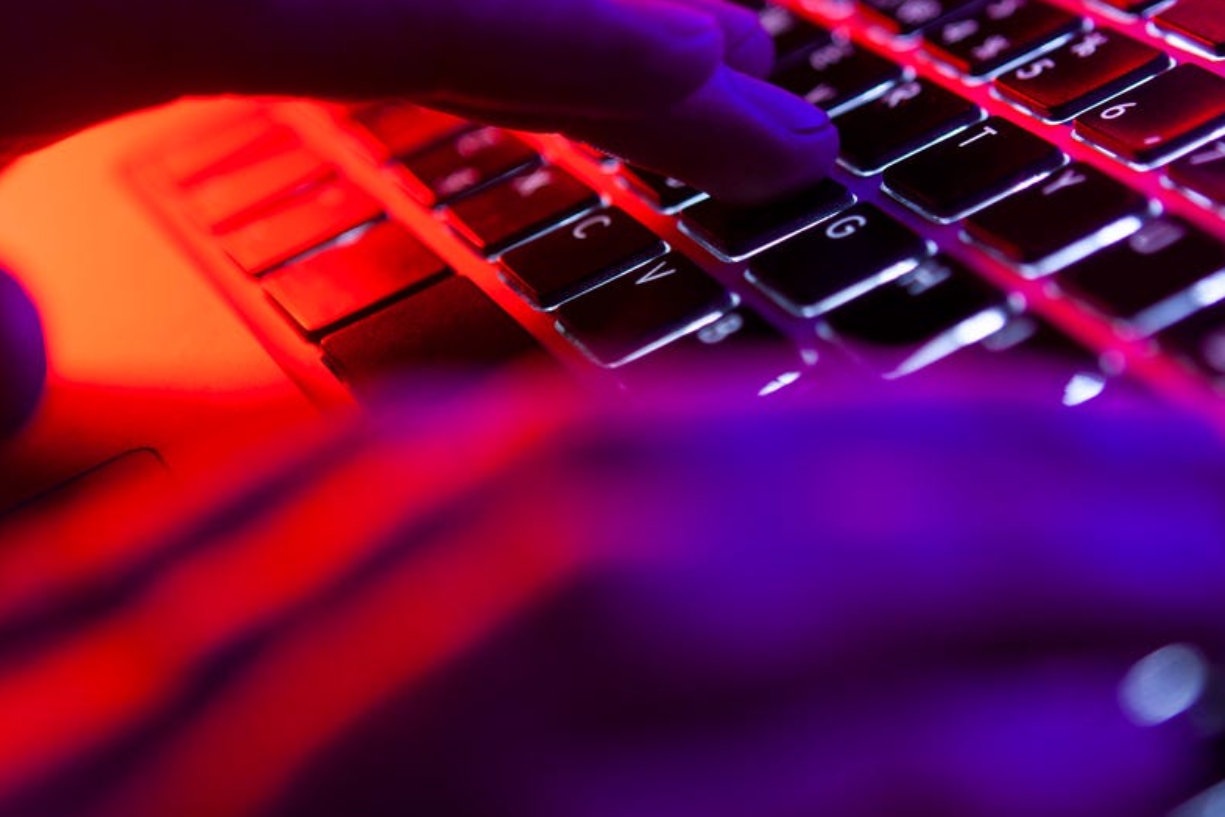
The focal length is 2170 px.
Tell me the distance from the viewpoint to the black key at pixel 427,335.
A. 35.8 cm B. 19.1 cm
B.
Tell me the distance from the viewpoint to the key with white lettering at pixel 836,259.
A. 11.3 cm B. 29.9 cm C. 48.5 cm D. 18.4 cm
D.
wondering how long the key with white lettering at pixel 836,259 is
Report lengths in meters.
0.015 m.
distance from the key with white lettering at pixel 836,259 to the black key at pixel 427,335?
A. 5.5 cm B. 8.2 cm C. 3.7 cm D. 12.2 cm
C.
